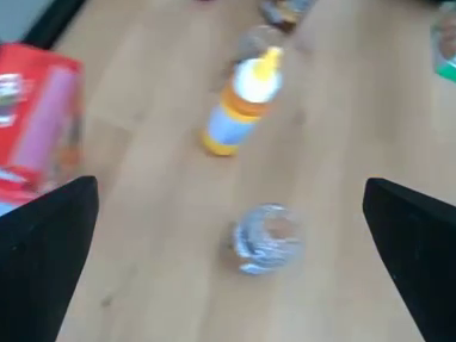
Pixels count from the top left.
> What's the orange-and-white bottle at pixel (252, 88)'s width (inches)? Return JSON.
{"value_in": 1.3}
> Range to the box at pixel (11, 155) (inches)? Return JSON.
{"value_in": 6.3}
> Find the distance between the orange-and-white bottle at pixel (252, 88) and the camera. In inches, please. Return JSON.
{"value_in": 10.0}
